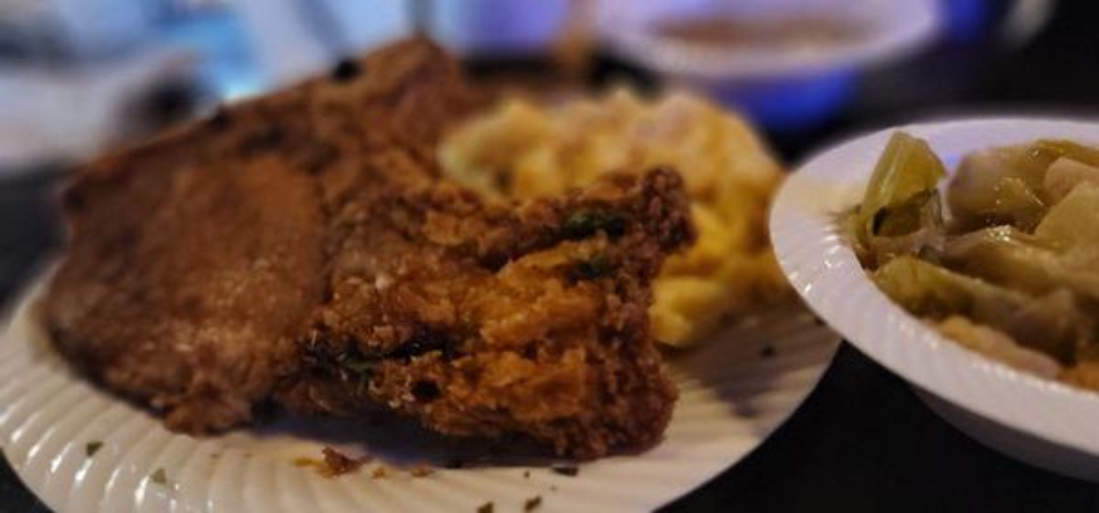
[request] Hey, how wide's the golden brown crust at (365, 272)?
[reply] around 3.7 in
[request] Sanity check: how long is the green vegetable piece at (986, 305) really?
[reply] around 1.9 in
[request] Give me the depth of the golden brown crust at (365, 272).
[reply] around 14.3 in
